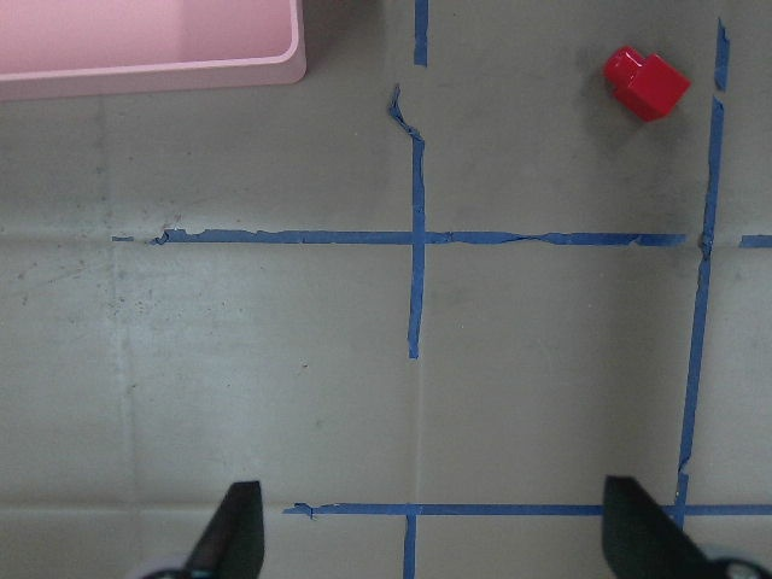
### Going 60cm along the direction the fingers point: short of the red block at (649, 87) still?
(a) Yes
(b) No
b

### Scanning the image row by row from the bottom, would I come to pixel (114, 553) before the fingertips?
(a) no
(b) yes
b

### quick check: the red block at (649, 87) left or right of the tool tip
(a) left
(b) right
b

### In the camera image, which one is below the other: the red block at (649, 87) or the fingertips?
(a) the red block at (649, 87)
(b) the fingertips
b

